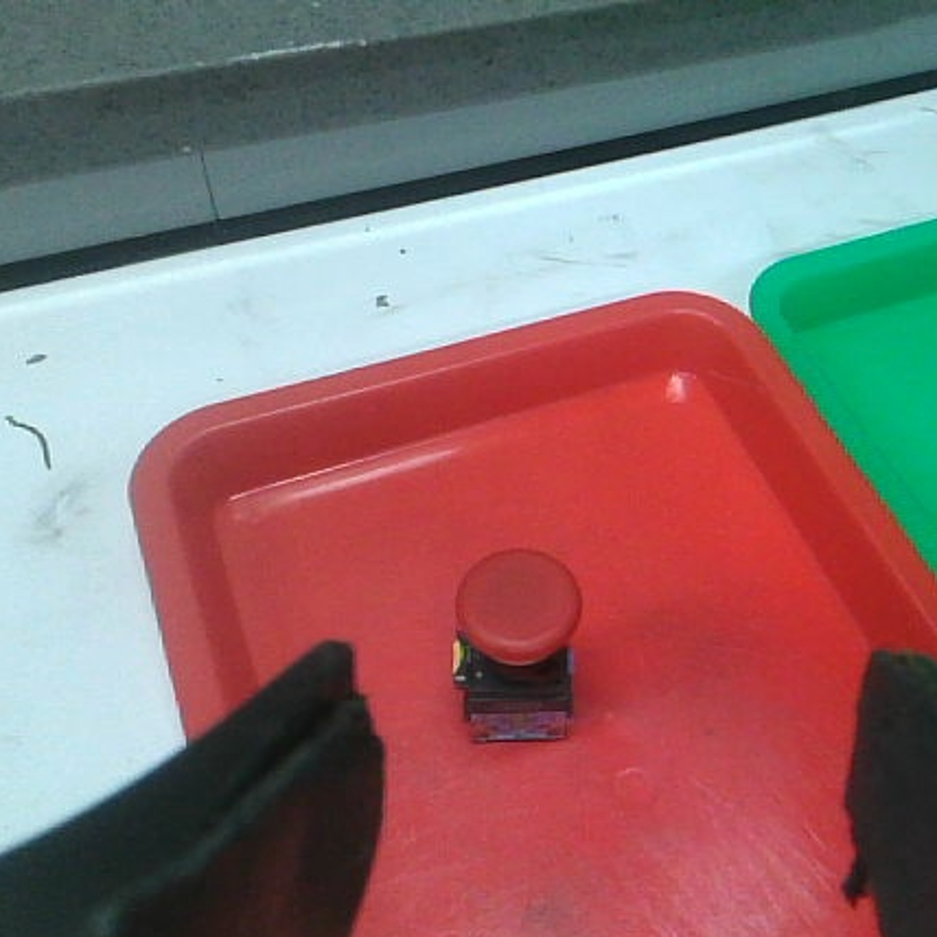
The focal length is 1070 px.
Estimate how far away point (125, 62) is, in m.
0.436
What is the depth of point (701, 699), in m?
0.392
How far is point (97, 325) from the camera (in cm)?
47.8
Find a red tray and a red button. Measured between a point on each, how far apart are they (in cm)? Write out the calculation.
Red tray: at (642, 865), depth ≈ 35.4 cm
Red button: at (517, 600), depth ≈ 32.4 cm
Gap in the image plane ≈ 9.8 cm
Depth gap = 35.4 - 32.4 = 3.0 cm
Total distance = sqrt(gap in the image plane^2 + depth gap^2) = sqrt(9.8^2 + 3.0^2) = 10.2 cm
